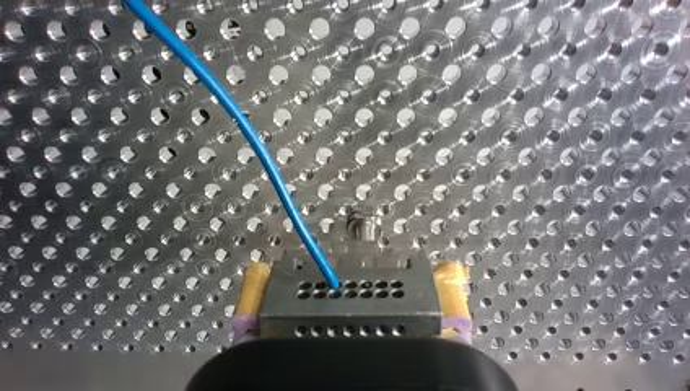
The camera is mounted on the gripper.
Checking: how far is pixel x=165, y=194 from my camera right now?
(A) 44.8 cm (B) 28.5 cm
B
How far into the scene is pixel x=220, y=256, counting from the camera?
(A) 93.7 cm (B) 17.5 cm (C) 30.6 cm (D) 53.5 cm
C
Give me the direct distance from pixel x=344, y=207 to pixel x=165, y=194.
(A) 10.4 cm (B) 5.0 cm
A
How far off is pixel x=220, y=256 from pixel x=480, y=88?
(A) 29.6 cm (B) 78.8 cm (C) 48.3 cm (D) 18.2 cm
D
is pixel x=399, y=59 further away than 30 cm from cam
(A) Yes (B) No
B
